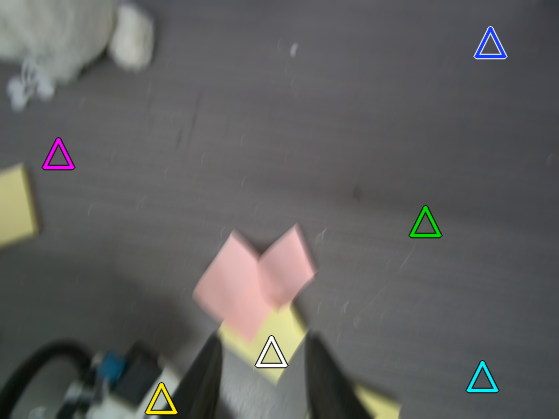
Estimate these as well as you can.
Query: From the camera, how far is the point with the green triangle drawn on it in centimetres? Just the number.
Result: 26.4
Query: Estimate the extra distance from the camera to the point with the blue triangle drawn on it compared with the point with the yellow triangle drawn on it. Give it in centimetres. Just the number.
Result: 11.5
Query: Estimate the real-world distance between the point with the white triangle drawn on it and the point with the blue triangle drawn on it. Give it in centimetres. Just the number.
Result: 42.3
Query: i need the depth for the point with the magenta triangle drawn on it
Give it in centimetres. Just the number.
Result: 27.0
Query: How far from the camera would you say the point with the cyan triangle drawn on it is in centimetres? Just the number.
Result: 24.1
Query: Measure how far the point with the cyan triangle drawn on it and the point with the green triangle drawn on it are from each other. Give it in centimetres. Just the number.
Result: 14.9
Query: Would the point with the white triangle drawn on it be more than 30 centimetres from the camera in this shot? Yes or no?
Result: no
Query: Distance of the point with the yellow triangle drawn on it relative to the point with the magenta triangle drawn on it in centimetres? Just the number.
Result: 28.1
